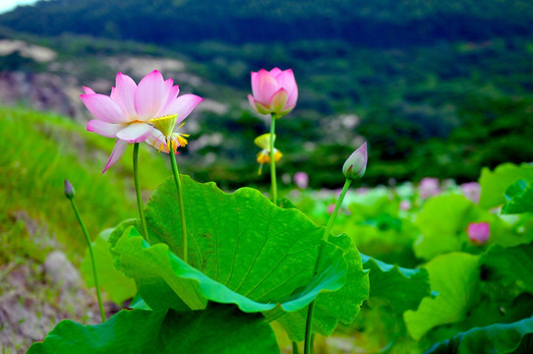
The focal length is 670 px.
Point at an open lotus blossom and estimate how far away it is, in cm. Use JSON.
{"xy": [135, 109], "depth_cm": 121.8}
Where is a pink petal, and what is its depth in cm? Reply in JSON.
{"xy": [149, 96], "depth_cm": 120.7}
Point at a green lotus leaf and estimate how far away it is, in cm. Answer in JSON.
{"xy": [226, 251], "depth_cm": 128.3}
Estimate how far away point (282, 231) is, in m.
1.259
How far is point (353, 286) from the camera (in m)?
1.262
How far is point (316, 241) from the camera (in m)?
1.267
